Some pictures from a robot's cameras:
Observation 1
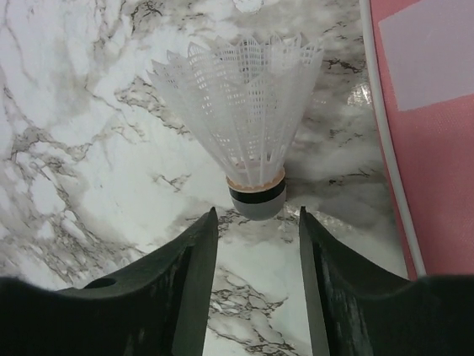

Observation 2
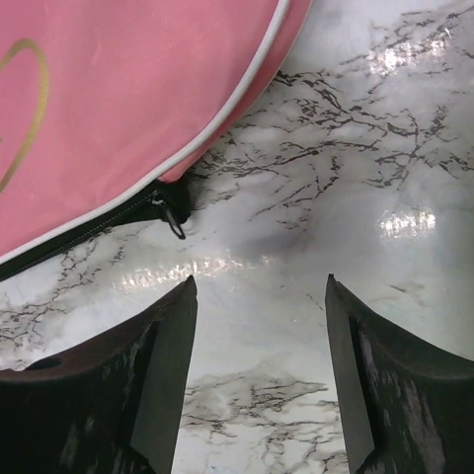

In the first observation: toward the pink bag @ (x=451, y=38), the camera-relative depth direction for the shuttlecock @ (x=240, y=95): closer
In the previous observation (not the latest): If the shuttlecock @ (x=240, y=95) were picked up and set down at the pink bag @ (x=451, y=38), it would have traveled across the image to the right.
